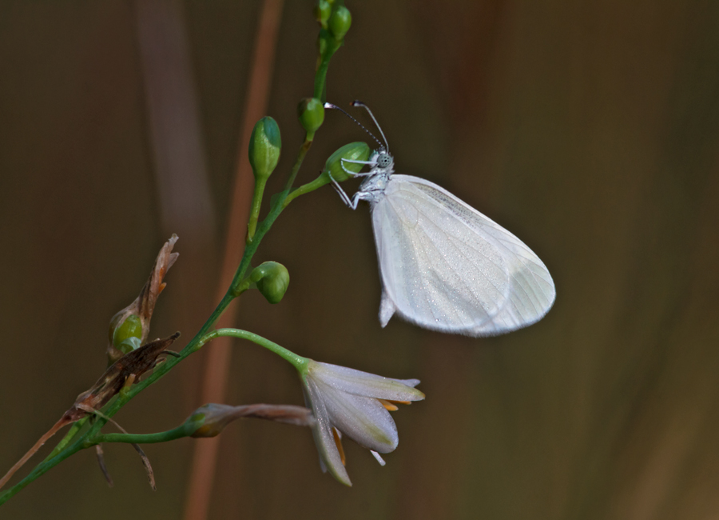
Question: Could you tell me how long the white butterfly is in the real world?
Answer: close to 40 mm

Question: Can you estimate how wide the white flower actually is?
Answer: I'd say 13 mm.

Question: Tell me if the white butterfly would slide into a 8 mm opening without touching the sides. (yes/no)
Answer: no

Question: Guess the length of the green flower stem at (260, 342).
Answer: It comes to about 11 mm.

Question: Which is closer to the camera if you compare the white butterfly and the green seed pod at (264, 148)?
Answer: The green seed pod, I think.

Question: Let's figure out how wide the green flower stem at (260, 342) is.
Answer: Roughly 1 mm.

